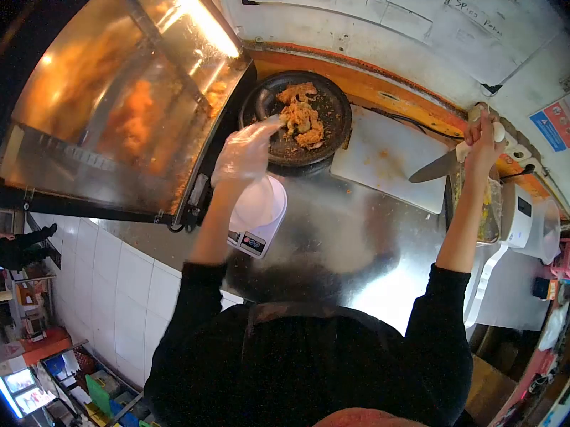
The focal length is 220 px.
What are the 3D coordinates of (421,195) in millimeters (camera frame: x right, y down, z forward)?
(379, -54, 524)

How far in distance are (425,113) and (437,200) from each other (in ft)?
0.87

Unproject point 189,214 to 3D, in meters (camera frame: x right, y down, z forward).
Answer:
(-0.237, 0.000, 0.507)

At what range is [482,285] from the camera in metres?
0.56

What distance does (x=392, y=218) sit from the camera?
0.55 meters

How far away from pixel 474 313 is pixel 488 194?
1.566 ft

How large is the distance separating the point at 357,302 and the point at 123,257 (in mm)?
1856

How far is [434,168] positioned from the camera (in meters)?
0.40

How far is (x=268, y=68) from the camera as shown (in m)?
0.55

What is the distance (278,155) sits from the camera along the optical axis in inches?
21.03

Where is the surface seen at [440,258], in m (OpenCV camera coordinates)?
(0.299, 0.085, 0.337)

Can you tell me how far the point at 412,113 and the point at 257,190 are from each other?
515 millimetres

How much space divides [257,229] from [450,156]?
0.47 metres

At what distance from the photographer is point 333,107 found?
1.755 feet

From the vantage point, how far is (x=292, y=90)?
0.51m

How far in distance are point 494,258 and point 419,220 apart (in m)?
0.46

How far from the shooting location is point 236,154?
362mm

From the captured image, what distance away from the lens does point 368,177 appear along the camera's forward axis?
1.802 ft
